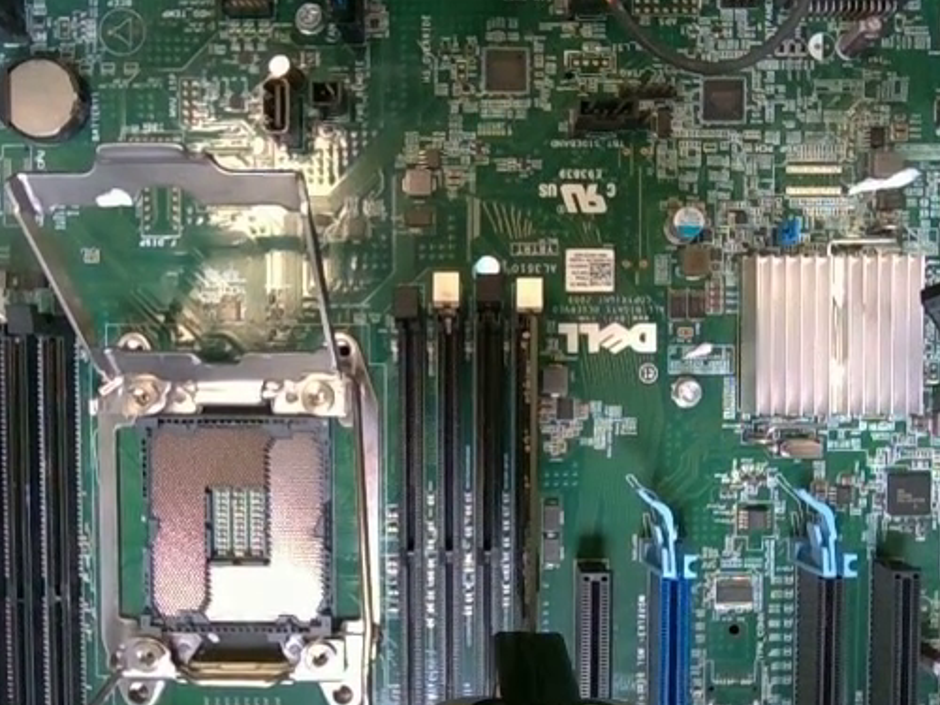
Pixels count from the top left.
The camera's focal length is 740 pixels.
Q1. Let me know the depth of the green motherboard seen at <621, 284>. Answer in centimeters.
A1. 20.1cm.

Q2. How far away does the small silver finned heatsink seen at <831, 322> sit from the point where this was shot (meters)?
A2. 0.191m.

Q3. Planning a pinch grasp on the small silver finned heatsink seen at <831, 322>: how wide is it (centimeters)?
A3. 4.6cm.

